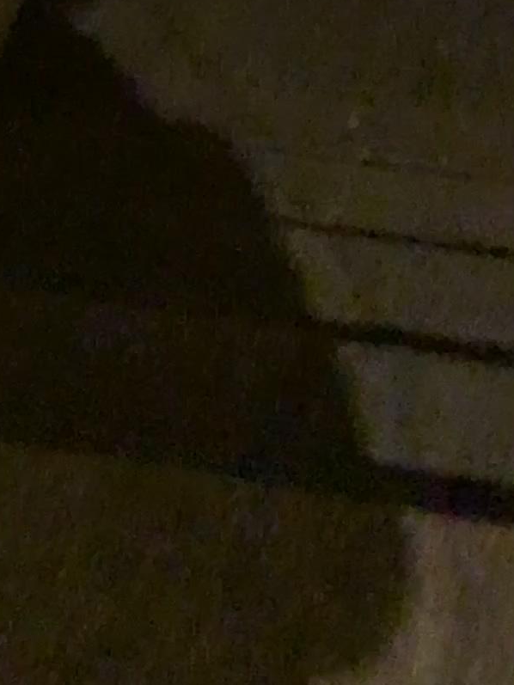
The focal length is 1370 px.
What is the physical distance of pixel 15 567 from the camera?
133 centimetres

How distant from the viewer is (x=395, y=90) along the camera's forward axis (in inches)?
116

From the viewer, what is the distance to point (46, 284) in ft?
6.50

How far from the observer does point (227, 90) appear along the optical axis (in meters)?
2.86

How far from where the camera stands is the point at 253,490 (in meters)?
1.46

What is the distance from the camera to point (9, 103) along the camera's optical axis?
2.62m

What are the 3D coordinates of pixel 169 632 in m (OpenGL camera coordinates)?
(-0.08, -0.26, -1.30)

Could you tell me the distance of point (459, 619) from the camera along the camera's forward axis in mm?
1316

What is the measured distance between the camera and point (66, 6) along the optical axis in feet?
10.1

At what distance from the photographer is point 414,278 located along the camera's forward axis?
2085 mm
